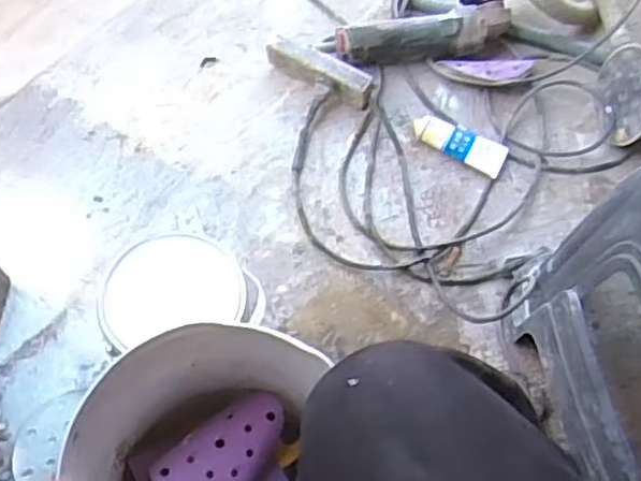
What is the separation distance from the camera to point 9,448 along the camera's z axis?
830 millimetres

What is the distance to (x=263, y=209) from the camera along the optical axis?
3.274 ft

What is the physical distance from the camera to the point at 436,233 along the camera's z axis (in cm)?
99.2

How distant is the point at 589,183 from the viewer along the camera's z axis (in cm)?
104.9

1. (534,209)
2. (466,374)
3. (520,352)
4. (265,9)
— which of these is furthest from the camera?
(265,9)

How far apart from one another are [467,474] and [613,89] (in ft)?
2.613

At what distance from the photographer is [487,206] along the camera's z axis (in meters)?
1.022

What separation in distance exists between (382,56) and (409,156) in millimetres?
173

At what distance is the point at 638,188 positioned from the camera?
2.268 feet

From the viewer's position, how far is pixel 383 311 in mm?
930

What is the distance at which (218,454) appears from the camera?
72.3cm

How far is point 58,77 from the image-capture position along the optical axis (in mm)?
1106

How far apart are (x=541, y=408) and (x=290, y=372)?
35.7cm

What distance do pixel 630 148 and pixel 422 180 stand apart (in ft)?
1.017

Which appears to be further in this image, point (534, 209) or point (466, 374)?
point (534, 209)

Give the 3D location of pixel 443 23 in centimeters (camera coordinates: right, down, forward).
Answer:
(18.7, -32.9, 109.5)

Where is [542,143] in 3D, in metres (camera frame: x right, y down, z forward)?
(0.328, -0.144, 1.073)

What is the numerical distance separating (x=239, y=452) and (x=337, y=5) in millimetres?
776

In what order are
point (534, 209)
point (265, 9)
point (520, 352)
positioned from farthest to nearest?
point (265, 9), point (534, 209), point (520, 352)

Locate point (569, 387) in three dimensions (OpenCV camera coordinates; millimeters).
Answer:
(266, 156, 775)

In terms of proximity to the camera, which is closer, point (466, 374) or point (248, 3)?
point (466, 374)

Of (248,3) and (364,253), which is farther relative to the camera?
(248,3)

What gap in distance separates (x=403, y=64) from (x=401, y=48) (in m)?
0.033
